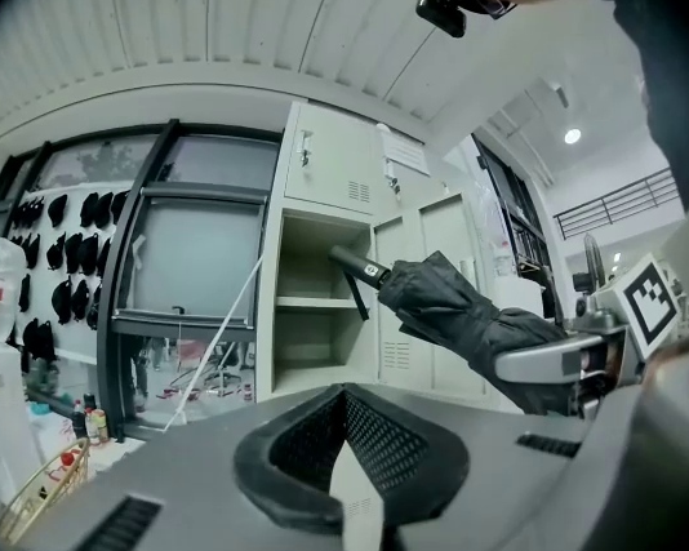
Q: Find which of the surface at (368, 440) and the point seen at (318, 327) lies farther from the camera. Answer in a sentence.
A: Comparing the surface at (368, 440) with the point seen at (318, 327), the object at greater depth is the point seen at (318, 327).
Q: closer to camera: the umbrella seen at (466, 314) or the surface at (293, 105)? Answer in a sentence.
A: Of the two, the umbrella seen at (466, 314) and the surface at (293, 105), the one nearest the camera is the umbrella seen at (466, 314).
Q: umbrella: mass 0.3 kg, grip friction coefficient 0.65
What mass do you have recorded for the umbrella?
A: 0.3 kg
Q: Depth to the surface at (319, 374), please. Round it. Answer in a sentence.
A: The surface at (319, 374) lies at roughly 53 centimetres from the camera.
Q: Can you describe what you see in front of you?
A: A folded black umbrella is held up by a gripper in front of a pale metal cabinet with an open door, with windows and rows of dark items hanging on the left.
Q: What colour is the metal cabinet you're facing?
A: Pale grey-green
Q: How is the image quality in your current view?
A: It's fairly bright but a bit soft, with strong wide-angle distortion.
